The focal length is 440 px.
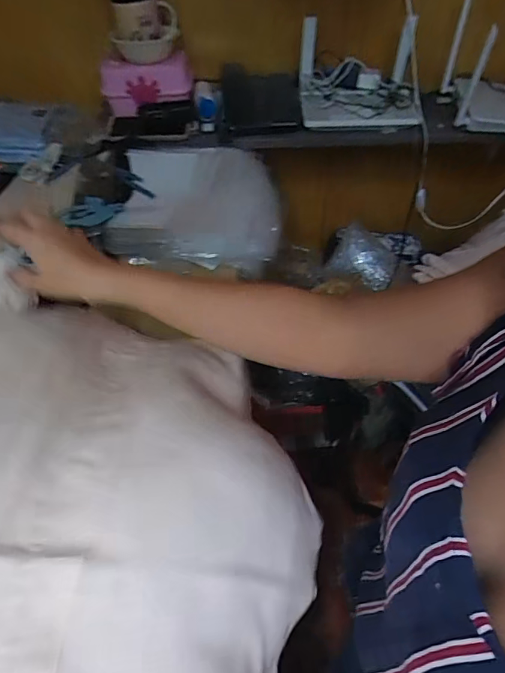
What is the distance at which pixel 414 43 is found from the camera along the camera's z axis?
0.827 meters

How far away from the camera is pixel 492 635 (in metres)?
0.188

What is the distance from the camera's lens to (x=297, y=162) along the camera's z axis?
2.867ft

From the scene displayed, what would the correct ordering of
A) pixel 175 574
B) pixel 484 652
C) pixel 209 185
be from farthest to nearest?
pixel 209 185
pixel 175 574
pixel 484 652

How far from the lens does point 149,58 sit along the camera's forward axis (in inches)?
32.56

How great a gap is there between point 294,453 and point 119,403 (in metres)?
0.938

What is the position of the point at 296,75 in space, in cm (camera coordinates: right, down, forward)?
(9.0, -53.3, 89.5)

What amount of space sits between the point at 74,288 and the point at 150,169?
0.473 meters

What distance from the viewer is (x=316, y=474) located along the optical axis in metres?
1.284

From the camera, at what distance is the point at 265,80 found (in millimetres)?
889

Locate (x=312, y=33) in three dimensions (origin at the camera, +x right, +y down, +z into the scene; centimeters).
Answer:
(11.8, -59.3, 85.7)

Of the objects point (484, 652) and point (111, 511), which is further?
point (111, 511)

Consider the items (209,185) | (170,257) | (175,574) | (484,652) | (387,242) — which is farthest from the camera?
(387,242)

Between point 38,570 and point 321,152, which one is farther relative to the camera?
point 321,152

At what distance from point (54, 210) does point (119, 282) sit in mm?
392

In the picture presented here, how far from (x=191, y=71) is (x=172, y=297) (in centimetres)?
74.9

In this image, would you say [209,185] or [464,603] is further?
[209,185]

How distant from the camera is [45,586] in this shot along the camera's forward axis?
11.66 inches

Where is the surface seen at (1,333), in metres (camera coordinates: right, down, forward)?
(-0.235, -0.003, 0.409)

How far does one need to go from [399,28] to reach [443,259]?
0.548 metres

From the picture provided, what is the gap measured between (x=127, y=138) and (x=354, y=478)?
3.465 ft

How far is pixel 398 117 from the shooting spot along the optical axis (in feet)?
2.851

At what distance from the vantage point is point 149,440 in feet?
1.299
